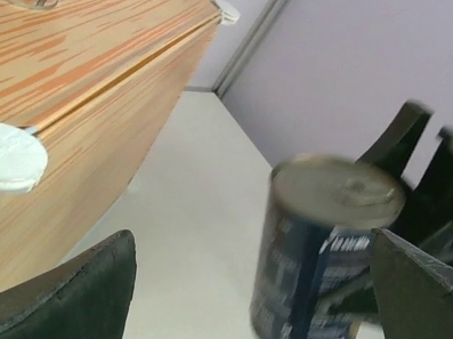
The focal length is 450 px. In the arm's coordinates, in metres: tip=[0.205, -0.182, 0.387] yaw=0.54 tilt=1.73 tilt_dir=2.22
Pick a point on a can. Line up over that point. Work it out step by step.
Can: pixel (329, 203)
Spot straight below the gripper: below the image
Offset right in the image ≈ 0.056 m
Offset up in the image ≈ 0.070 m
Image right, in the arm's axes = (cos(yaw), sin(yaw)) = (cos(0.54), sin(0.54)) = (0.858, 0.514)
Image up, in the arm's axes = (-sin(yaw), cos(yaw)) = (-0.514, 0.858)
Move = offset right × image right + offset up × image up = 0.056 × (0.858, 0.514) + 0.070 × (-0.514, 0.858) = (0.012, 0.089) m
Goal = tip + move = (0.205, -0.182) + (0.012, 0.089) = (0.217, -0.093) m
Length of the move = √(0.012² + 0.089²) = 0.090 m
Lined up before moving (within 0.02 m)? 0.090 ≥ 0.02, so no
